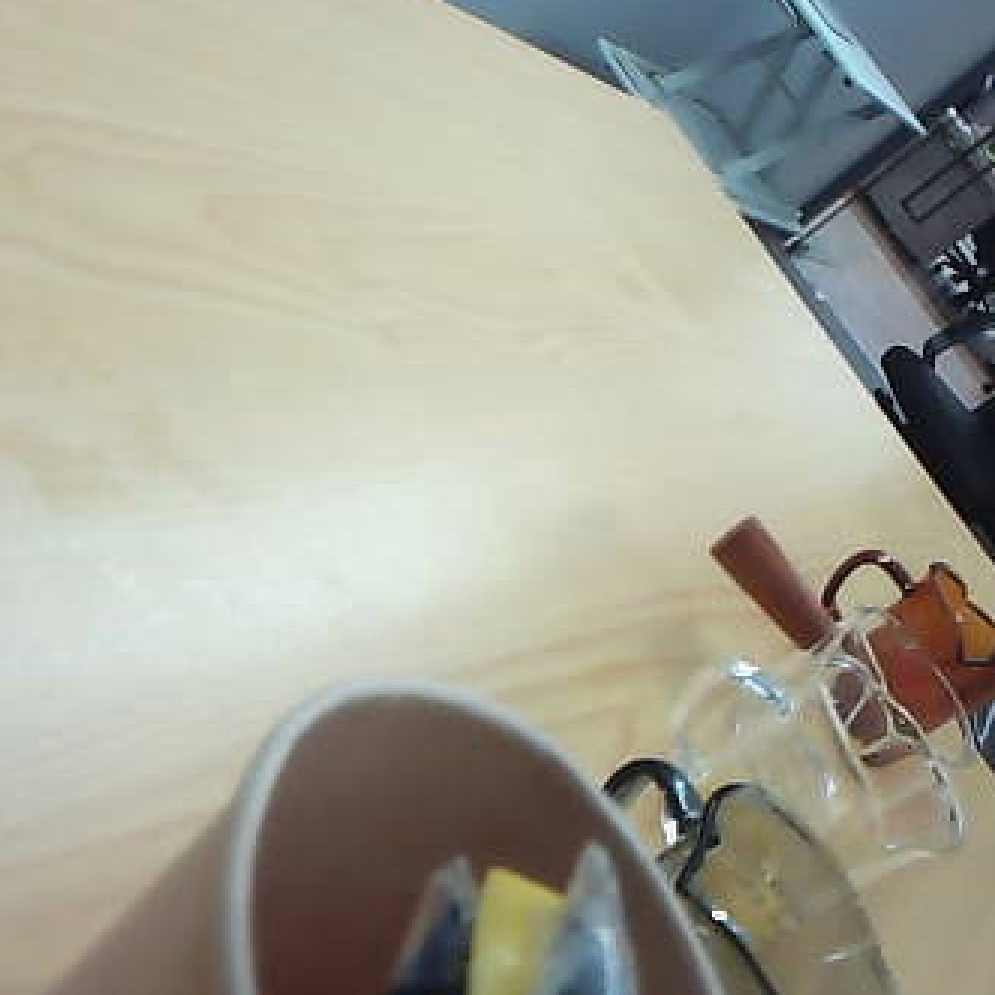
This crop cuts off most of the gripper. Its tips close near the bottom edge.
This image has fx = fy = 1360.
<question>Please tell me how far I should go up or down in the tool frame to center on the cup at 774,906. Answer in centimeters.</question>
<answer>It's 14.6 centimetres down.</answer>
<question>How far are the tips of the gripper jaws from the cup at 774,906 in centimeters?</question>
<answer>Around 20.1 centimetres, I'd say.</answer>
